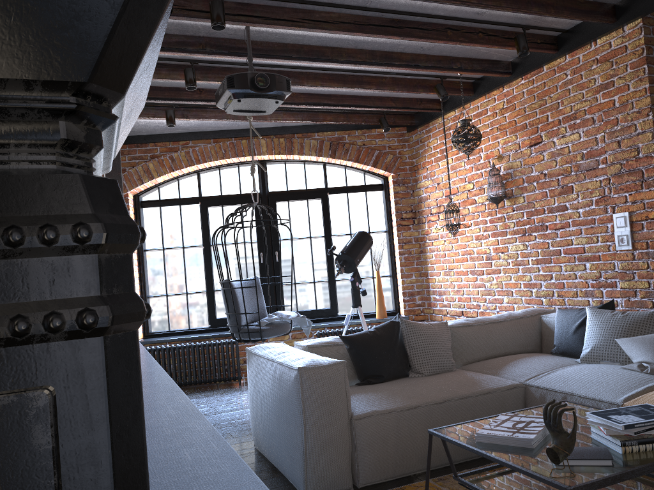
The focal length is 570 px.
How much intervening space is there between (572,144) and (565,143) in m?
0.07

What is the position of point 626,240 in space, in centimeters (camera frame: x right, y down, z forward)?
(205, -5, 387)

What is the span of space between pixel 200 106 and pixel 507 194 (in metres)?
2.89

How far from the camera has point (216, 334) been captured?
6.11 m

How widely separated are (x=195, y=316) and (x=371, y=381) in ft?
134

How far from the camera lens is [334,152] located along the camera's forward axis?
20.7ft

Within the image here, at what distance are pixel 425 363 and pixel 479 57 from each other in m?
2.60

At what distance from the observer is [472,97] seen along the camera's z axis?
5245mm

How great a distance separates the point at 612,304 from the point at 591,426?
5.76ft

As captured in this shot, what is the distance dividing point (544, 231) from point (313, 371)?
8.81 ft

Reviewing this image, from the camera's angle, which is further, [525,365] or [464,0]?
[525,365]

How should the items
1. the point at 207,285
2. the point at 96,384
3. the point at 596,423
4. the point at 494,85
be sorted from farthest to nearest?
1. the point at 207,285
2. the point at 494,85
3. the point at 596,423
4. the point at 96,384

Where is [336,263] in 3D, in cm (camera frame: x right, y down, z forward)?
(9, 14, 525)

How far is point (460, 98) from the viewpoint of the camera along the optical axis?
17.8ft

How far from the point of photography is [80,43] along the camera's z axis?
0.22m

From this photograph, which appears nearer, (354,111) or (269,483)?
(269,483)

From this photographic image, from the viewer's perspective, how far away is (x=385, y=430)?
9.49 ft

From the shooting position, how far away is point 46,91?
222 mm

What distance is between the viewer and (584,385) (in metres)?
2.99

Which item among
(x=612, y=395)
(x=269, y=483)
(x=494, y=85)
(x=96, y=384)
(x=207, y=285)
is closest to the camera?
(x=96, y=384)

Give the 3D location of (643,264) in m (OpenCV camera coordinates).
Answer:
(2.12, 0.11, 3.79)

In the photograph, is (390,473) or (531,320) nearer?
(390,473)

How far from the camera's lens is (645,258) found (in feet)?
12.4
